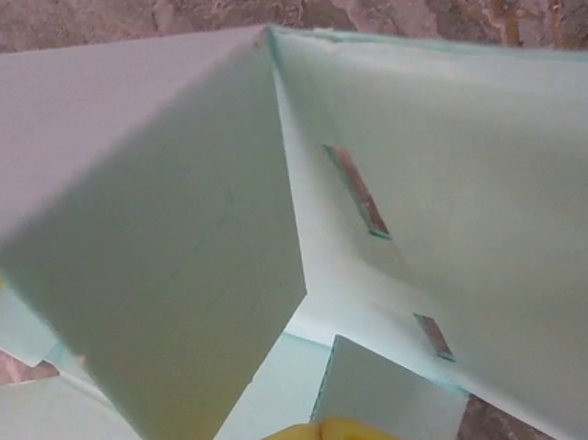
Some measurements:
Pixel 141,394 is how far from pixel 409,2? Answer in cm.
Just about 18.1 cm.

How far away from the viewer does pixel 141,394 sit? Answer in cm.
Somewhere near 7.2 cm.

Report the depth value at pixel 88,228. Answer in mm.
Around 62 mm.

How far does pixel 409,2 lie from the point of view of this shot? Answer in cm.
It's about 20.6 cm away.

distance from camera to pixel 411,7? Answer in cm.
I'd say 20.5 cm.

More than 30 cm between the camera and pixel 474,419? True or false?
false

